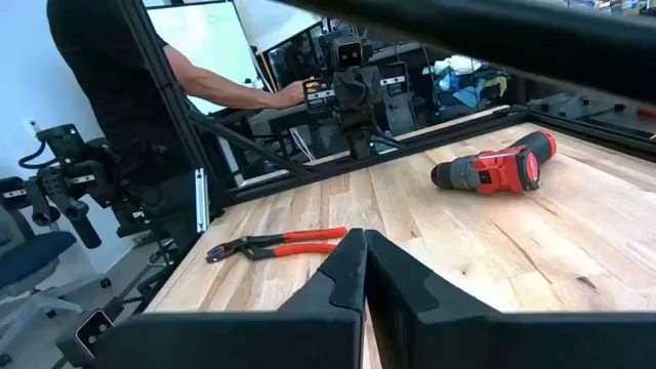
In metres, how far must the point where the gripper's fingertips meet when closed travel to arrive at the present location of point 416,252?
0.320

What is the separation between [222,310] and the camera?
1.372ft

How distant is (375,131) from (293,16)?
10.005 ft

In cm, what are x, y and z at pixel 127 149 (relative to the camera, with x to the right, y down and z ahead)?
(-51.0, -8.9, 80.9)

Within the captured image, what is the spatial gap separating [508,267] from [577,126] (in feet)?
1.302

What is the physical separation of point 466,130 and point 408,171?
0.202 m

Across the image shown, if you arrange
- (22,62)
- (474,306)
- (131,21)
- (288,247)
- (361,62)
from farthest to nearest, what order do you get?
(22,62)
(131,21)
(361,62)
(288,247)
(474,306)

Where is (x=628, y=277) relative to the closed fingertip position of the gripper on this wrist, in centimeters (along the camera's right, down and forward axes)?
(24.9, 6.3, 18.0)

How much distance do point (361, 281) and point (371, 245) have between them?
0.072 feet

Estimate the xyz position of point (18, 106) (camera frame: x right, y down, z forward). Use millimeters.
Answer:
(-2209, -554, 2294)

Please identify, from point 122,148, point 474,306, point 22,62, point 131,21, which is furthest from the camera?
point 22,62

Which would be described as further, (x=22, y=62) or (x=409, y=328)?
(x=22, y=62)

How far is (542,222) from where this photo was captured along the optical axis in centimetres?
38.9

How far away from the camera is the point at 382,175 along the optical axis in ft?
2.248

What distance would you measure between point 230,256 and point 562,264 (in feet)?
1.517

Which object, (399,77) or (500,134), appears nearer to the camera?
(399,77)

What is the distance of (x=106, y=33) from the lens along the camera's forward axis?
775mm

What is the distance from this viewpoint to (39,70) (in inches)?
96.78

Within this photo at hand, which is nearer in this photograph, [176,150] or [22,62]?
[176,150]

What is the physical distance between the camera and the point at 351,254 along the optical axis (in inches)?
3.33

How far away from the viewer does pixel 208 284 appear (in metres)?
0.489

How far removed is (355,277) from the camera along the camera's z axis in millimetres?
72

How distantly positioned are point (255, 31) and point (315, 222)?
10.785 feet

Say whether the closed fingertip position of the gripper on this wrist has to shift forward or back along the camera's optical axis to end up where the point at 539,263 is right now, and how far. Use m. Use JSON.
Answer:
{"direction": "forward", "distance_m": 0.224}

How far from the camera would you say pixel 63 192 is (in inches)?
28.40

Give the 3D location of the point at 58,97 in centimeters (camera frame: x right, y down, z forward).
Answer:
(-213.6, -67.7, 253.6)

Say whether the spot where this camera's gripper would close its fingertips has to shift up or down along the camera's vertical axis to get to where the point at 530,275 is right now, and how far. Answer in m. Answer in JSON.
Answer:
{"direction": "down", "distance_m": 0.070}
